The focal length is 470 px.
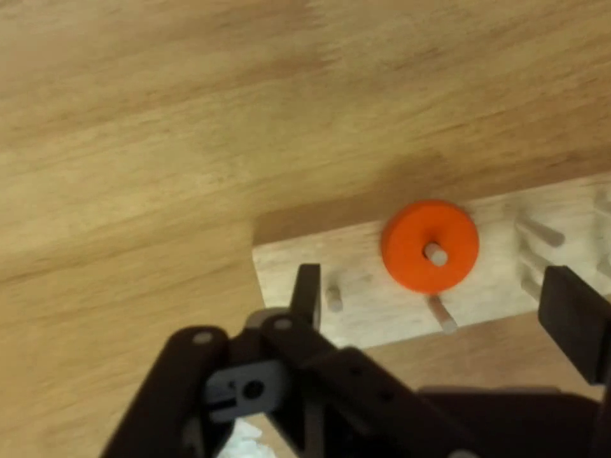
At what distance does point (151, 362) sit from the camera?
206mm

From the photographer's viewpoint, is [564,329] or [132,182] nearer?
[564,329]

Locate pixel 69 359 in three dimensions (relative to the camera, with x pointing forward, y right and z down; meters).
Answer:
(0.204, -0.098, 0.055)

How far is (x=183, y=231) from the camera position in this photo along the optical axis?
0.625ft

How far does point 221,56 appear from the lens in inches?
6.83

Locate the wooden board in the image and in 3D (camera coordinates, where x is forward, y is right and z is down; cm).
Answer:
(297, 254), at (18.8, -0.3, 1.0)

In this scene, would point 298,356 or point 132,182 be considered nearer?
point 298,356

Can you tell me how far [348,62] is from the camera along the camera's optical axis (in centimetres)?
17.5

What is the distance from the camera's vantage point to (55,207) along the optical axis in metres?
0.19

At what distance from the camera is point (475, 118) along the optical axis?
0.18 meters

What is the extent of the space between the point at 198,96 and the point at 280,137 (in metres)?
0.03

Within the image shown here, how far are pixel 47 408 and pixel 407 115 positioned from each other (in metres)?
0.20

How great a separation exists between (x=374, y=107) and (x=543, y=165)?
0.246 feet

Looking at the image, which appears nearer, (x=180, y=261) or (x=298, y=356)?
(x=298, y=356)

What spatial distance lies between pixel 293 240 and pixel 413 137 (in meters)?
0.06

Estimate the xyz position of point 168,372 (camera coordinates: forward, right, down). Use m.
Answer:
(0.101, -0.029, 0.030)

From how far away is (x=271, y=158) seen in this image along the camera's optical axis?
0.602ft

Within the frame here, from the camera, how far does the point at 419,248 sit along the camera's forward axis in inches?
7.05
